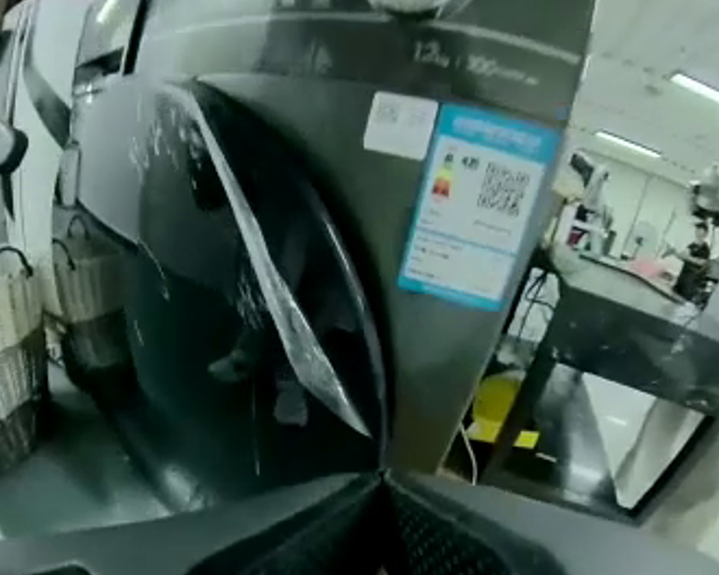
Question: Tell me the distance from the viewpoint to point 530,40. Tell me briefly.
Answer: Close to 151 mm.

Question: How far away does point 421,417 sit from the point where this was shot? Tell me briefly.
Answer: Approximately 238 mm.

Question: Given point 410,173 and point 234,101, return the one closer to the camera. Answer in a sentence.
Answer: Point 410,173 is nearer the lens.

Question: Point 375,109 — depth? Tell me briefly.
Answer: Approximately 189 mm.

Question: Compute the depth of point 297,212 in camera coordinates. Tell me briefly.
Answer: Somewhere near 212 mm.

